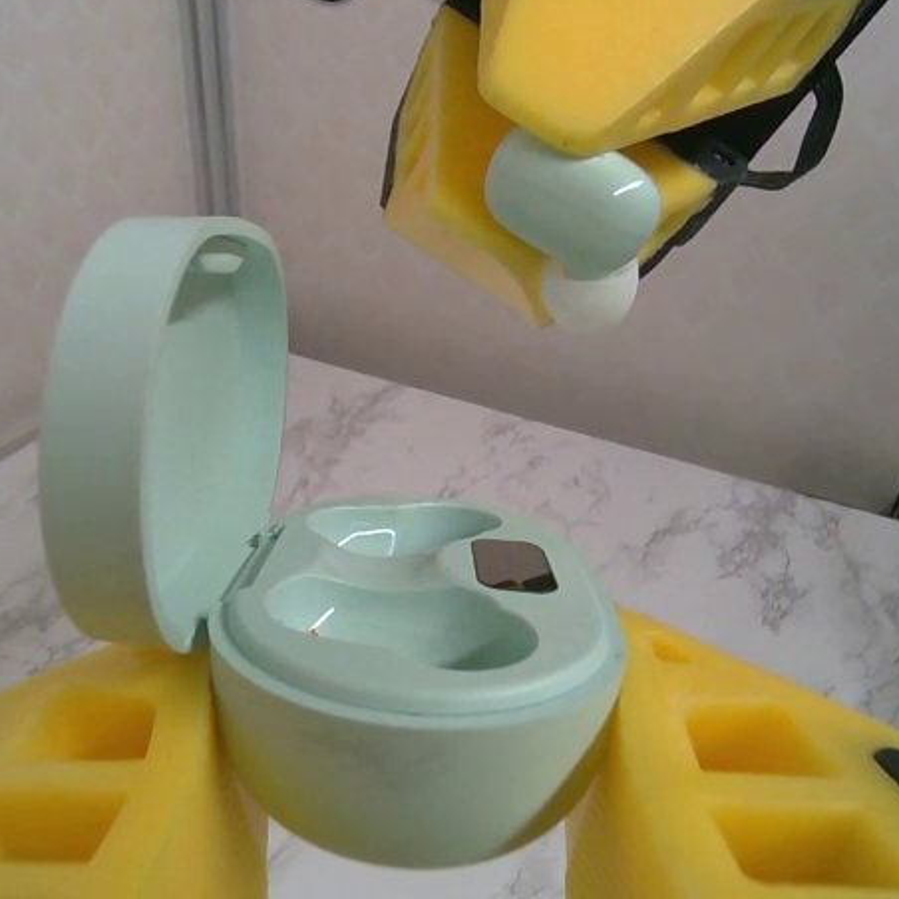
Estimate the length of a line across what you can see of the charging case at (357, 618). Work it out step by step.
True span ≈ 5.6 cm
Edge pixels: (62, 318), (555, 820)
Apparent span = √((555 − 62)² + (820 − 318)²) = 704 px
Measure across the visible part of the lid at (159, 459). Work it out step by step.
True span ≈ 3.5 cm
Edge pixels: (144, 644), (179, 220)
Apparent span = √((179 − 144)² + (644 − 220)²) = 425 px
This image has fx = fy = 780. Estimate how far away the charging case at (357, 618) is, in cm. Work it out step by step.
Depth = focal length × true span / apparent span = 780 × 5.6 / 704 = 6.2 cm
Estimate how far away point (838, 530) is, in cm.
62.3
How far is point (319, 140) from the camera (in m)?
0.79
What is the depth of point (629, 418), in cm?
77.6
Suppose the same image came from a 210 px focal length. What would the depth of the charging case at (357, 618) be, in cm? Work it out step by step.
Depth = focal length × true span / apparent span = 210 × 5.6 / 704 = 1.7 cm
